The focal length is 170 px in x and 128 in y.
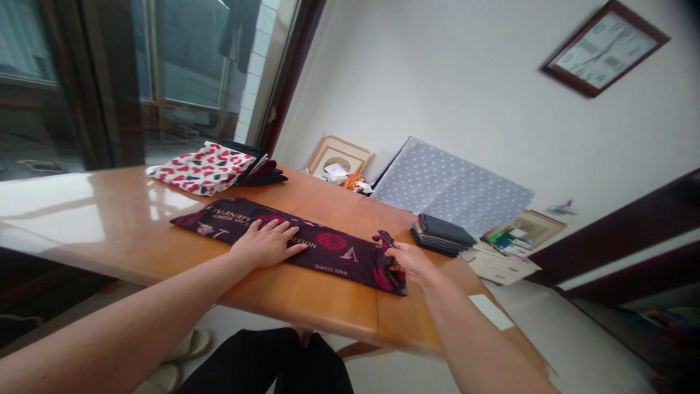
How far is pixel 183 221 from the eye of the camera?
0.365m

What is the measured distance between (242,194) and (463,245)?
847 millimetres

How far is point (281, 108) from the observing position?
1.202 meters

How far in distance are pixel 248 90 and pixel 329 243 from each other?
4.736 feet

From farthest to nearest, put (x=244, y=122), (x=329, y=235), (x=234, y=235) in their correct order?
(x=244, y=122)
(x=329, y=235)
(x=234, y=235)

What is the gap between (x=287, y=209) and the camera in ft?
1.922

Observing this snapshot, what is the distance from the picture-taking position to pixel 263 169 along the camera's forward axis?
0.646 metres

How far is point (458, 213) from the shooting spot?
166.0 cm

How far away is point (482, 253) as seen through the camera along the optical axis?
172.9 cm

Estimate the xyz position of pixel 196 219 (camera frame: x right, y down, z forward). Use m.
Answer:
(-0.338, 0.049, 0.381)

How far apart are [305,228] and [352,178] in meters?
1.091

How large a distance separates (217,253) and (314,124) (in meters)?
1.556

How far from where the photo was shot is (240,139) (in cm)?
137.8

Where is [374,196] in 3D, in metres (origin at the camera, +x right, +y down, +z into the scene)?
(0.204, -0.062, 1.558)

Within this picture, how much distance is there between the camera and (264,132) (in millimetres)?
1272

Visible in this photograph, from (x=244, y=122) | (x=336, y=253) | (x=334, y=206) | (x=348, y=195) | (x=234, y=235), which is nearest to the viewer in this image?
(x=234, y=235)

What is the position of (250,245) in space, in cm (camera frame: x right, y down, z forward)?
(-19.4, 10.9, 33.5)

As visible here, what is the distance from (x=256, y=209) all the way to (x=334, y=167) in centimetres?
114.5

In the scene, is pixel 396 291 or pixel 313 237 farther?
pixel 313 237

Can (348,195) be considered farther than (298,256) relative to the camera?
Yes

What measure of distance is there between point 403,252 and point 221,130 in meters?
1.900

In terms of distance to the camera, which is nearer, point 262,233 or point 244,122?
point 262,233

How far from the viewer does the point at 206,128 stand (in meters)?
1.480
